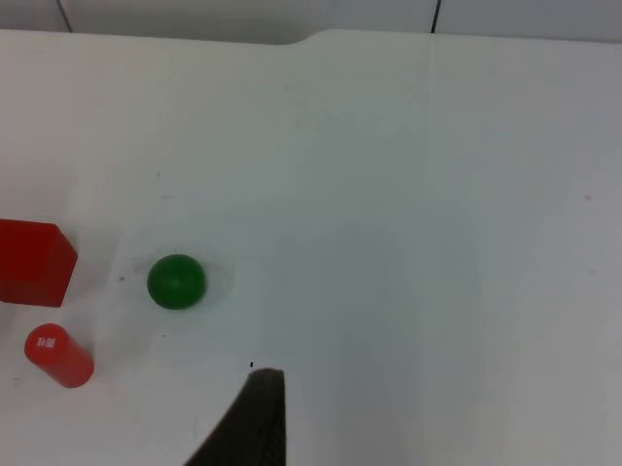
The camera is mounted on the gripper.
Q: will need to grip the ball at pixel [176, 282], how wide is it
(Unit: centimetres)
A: Somewhere near 4.5 centimetres.
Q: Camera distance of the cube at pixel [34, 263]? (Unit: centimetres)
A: Maybe 43.7 centimetres.
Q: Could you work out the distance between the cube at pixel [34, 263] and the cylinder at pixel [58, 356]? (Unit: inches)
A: Approximately 3.3 inches.
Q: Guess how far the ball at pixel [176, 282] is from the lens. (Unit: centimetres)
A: Roughly 44.6 centimetres from the viewpoint.
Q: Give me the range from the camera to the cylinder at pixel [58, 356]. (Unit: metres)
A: It's about 0.393 metres away.
